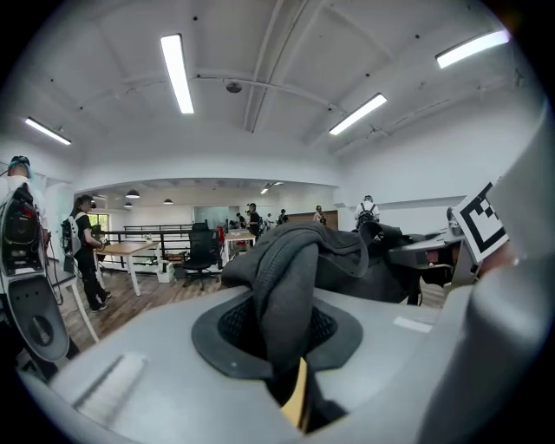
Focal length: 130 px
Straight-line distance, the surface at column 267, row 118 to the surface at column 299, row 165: 1.43 meters.
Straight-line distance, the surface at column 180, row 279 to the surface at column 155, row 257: 0.87 meters.
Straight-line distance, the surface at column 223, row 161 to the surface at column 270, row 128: 1.49 meters.
